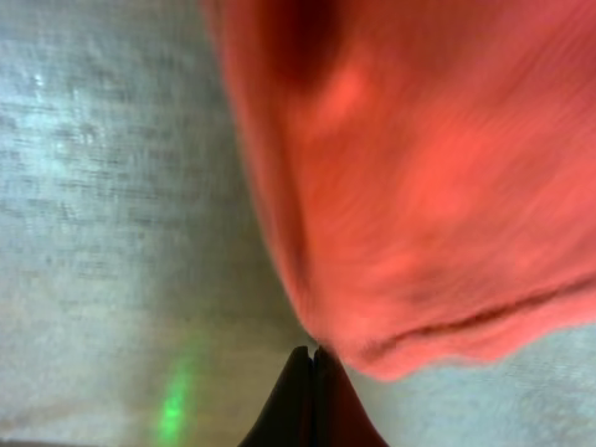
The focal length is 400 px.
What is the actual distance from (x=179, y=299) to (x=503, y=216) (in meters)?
0.07

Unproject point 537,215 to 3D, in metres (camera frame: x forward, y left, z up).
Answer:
(0.062, -0.038, 0.001)

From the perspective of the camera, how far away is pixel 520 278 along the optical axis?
0.237 ft

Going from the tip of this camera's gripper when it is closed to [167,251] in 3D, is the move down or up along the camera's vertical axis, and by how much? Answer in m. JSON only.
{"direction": "up", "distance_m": 0.029}

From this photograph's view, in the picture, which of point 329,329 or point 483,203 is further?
point 329,329

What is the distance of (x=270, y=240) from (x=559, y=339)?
0.07 m

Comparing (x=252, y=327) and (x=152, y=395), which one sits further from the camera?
(x=152, y=395)

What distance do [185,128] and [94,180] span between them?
2.0 cm

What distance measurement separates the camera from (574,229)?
64 mm

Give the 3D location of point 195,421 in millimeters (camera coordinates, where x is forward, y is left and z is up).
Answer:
(145, 36, -71)

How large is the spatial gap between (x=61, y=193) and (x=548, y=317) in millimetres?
95

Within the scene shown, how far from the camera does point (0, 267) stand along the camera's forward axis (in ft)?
0.28

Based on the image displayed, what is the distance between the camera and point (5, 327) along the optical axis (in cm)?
10.6

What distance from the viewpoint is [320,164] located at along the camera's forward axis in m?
0.06

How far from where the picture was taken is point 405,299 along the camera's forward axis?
0.260 feet

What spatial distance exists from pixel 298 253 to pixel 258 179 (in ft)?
0.06

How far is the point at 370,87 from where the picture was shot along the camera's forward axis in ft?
0.17

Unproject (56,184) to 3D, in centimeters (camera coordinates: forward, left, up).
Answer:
(6.8, 4.0, 0.6)

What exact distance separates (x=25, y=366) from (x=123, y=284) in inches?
2.52

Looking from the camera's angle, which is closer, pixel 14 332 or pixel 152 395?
pixel 14 332

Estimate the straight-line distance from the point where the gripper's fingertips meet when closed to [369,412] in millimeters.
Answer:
40

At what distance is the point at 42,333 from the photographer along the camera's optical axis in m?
0.11

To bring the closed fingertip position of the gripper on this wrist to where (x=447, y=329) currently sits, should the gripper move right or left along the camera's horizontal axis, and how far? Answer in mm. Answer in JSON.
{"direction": "right", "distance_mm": 29}

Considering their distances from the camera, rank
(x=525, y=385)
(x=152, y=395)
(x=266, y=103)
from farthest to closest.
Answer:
(x=152, y=395) → (x=525, y=385) → (x=266, y=103)

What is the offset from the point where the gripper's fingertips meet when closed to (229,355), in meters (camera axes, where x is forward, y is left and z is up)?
(0.011, 0.022, -0.001)

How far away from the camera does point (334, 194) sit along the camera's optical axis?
6.4cm

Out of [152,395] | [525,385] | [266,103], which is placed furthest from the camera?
[152,395]
